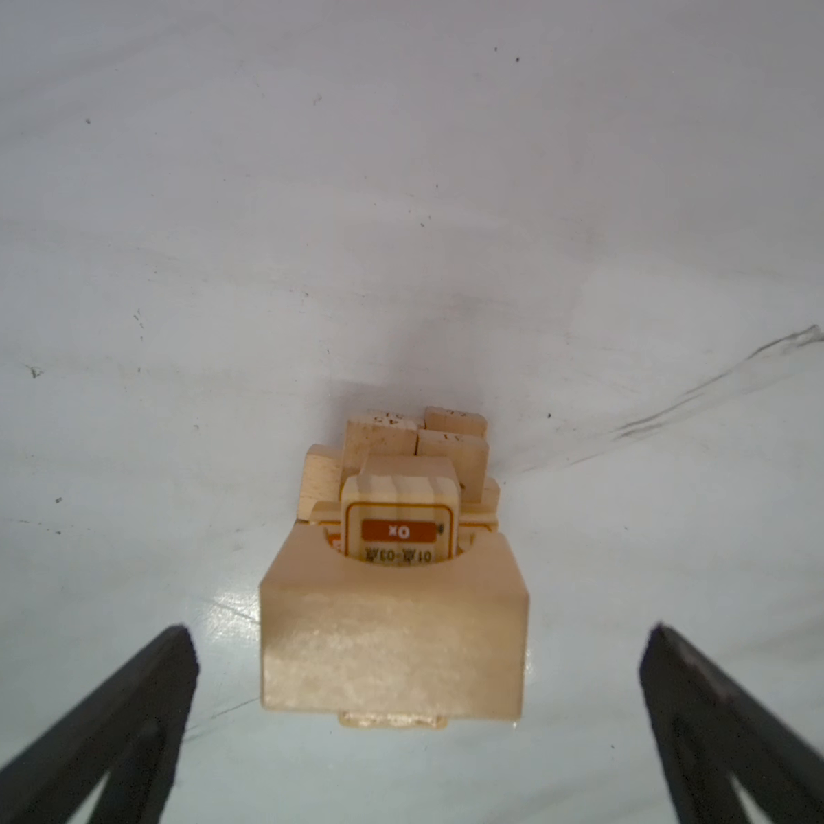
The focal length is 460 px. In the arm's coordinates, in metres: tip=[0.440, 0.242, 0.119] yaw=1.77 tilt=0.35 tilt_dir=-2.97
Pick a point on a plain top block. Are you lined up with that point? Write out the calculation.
Plain top block: at (395, 642)
Where the gripper would land: (411, 630)
Gap right in the image ≈ -0.004 m
Gap up in the image ≈ -0.002 m
Image right, in the arm's axes = (cos(yaw), sin(yaw)) = (cos(1.77), sin(1.77)) = (-0.198, 0.980)
Image up, in the arm's axes = (-sin(yaw), cos(yaw)) = (-0.980, -0.198)
Move = gap right · image right + gap up · image up = -0.004 · (-0.198, 0.980) + (-0.002) · (-0.980, -0.198) = (0.003, -0.004) m
New position = tip + move = (0.440, 0.242) + (0.003, -0.004) = (0.443, 0.238) m
Length of the move = √(0.003² + (-0.004)²) = 0.005 m
Lined up (within 0.02 m)? 0.005 < 0.02, so yes
